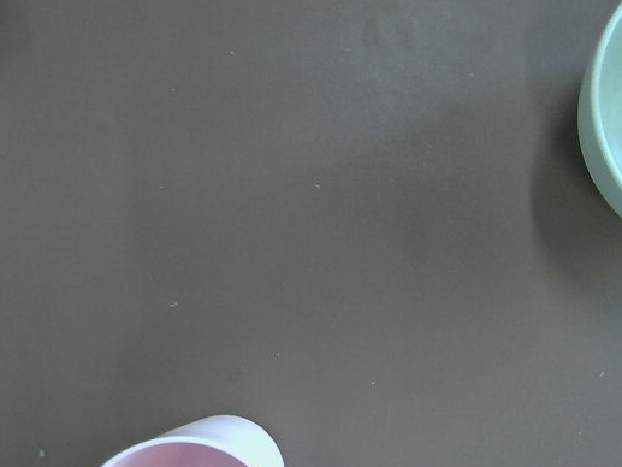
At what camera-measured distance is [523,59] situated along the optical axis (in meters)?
0.280

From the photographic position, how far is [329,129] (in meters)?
0.281

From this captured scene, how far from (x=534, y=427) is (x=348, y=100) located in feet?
0.604

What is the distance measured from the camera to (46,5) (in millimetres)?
295

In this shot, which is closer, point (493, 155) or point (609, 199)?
point (609, 199)

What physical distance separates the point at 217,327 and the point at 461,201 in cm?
13.5

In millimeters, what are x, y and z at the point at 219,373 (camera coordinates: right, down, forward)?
(-44, 68, 270)

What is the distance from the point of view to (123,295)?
27.6 centimetres

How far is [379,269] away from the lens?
10.70 inches

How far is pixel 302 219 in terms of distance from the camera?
0.276 meters

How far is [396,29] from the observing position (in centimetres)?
28.5

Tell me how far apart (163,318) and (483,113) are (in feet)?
0.618

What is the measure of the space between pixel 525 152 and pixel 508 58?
0.049m

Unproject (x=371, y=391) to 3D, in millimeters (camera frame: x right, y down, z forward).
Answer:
(29, 76, 265)

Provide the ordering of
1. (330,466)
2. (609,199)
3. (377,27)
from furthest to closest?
1. (377,27)
2. (330,466)
3. (609,199)

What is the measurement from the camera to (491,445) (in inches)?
10.22

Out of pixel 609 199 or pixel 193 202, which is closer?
pixel 609 199

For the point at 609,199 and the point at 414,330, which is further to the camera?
the point at 414,330

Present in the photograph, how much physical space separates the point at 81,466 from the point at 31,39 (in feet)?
0.706

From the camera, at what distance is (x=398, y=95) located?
28.1cm

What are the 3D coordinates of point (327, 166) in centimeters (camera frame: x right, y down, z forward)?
(0.8, -3.3, 27.9)

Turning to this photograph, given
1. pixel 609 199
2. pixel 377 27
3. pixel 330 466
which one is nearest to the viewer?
pixel 609 199

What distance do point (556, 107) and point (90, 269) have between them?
24.5 cm
